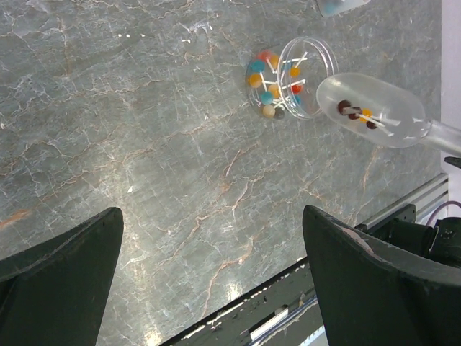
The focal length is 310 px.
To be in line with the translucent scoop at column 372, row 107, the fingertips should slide 16.4 centimetres to the right.
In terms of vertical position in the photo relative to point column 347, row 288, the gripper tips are further up.
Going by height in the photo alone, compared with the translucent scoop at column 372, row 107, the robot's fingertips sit lower.
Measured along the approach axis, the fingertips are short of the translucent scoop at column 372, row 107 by 17.2 centimetres.
